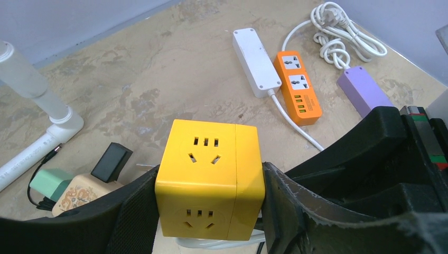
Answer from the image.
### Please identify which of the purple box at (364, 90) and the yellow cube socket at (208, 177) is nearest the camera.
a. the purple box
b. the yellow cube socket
b

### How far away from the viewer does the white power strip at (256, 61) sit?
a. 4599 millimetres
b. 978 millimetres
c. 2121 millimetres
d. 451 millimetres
d

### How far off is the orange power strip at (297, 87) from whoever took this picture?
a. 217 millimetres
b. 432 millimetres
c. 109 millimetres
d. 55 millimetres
b

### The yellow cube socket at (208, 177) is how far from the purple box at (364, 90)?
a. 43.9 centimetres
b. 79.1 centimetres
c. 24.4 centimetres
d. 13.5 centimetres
a

